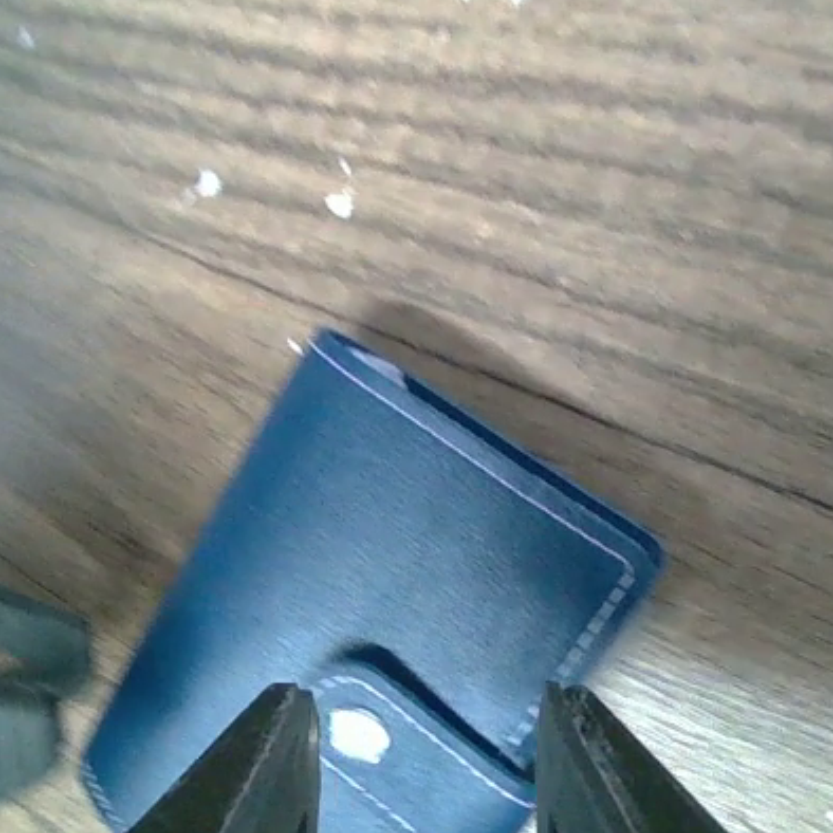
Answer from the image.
<question>How far away does the card holder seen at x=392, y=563 sit from the point where this was shot?</question>
<answer>0.140 m</answer>
